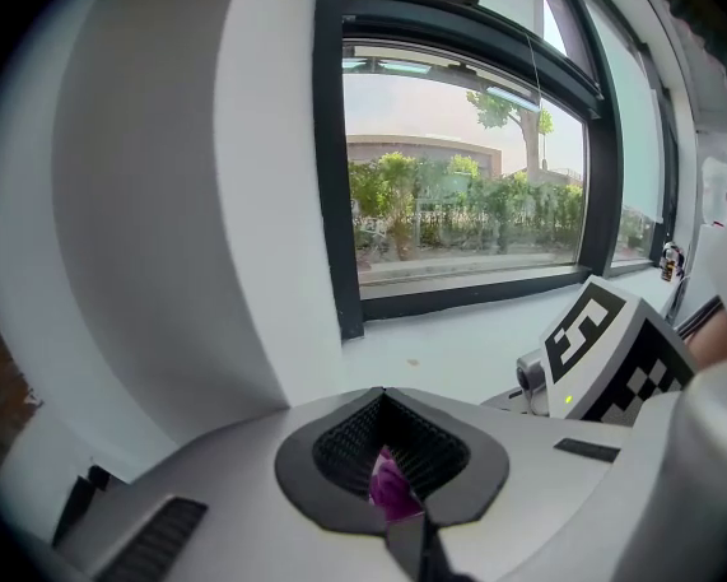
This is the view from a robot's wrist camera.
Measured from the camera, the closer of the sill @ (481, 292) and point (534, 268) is the sill @ (481, 292).
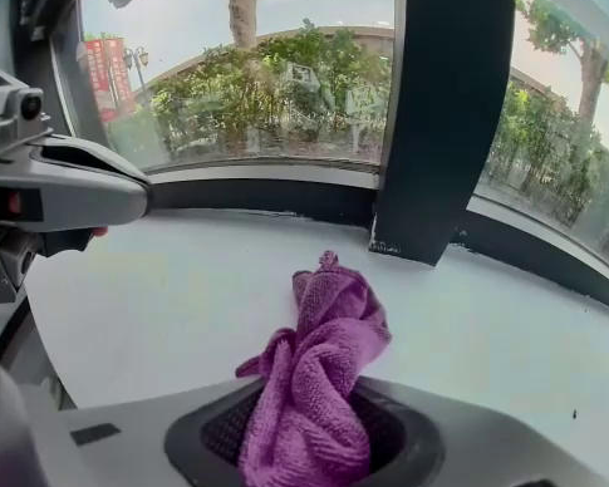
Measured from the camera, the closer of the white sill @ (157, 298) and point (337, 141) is the white sill @ (157, 298).
